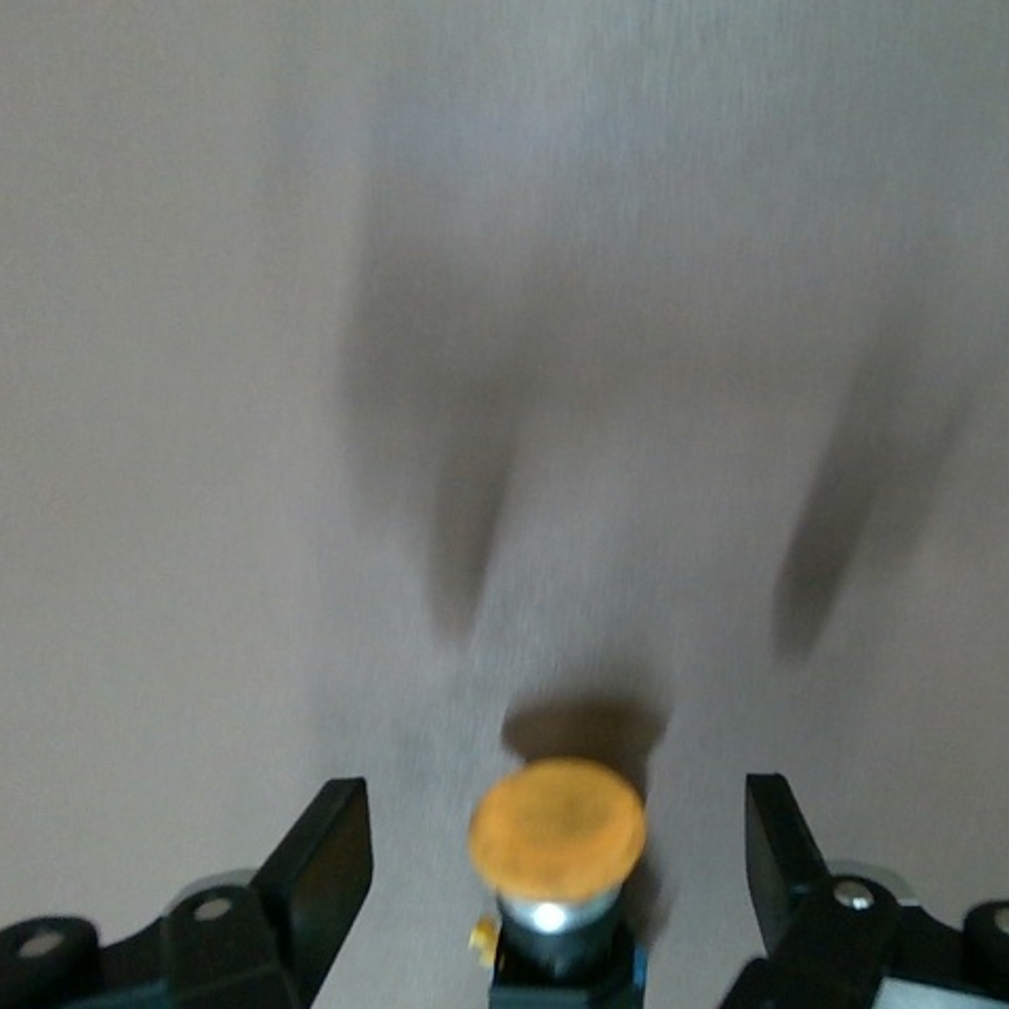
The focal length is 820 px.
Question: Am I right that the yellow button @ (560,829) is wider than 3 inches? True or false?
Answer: False.

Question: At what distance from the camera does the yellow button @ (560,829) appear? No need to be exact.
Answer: ~7 inches.

